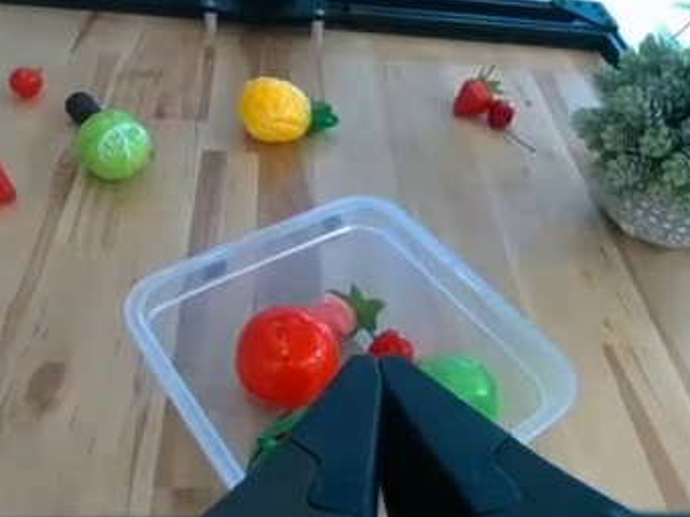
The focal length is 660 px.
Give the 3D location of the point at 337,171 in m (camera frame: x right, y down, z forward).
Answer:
(-0.006, -0.069, 0.523)

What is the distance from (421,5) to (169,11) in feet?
0.91

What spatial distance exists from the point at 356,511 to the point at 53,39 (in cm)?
65.6

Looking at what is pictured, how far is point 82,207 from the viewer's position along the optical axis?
453 millimetres

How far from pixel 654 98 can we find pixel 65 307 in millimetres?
402

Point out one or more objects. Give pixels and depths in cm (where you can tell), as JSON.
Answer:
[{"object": "green ball", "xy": [467, 390]}, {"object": "red ball", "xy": [283, 357], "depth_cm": 33.2}]

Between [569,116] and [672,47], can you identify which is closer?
[672,47]

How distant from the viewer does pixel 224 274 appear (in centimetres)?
42.4

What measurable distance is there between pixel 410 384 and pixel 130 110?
1.673 feet

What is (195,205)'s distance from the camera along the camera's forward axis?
46.9 centimetres

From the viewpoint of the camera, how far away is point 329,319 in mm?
385

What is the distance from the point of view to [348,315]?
15.68 inches

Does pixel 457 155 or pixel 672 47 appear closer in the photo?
pixel 672 47

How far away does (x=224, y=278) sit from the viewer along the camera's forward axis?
42.3 cm

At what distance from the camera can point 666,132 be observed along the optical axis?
43.5cm

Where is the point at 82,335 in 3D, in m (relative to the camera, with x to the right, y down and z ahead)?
(-0.154, 0.045, 0.376)

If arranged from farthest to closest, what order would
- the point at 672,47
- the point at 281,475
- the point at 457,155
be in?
the point at 457,155 → the point at 672,47 → the point at 281,475

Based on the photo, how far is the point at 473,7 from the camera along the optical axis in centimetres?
75.8
